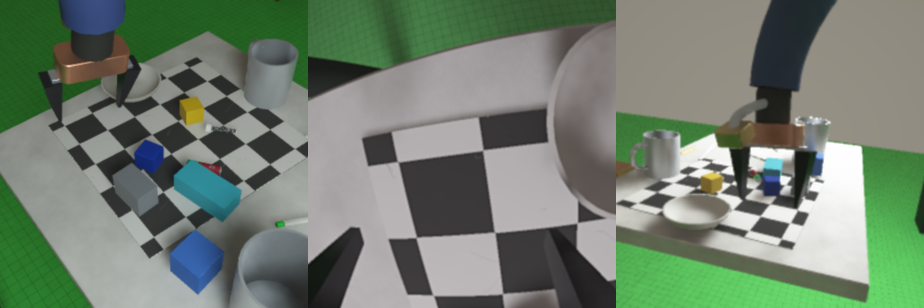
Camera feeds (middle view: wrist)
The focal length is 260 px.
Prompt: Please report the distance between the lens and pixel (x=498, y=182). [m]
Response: 0.148

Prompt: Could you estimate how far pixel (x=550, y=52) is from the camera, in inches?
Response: 5.1

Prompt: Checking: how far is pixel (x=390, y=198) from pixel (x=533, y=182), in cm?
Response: 9.0

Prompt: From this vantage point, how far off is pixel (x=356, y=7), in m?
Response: 1.040

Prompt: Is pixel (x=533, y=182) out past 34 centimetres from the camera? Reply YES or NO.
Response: NO

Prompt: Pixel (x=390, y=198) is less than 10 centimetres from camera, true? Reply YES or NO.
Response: NO

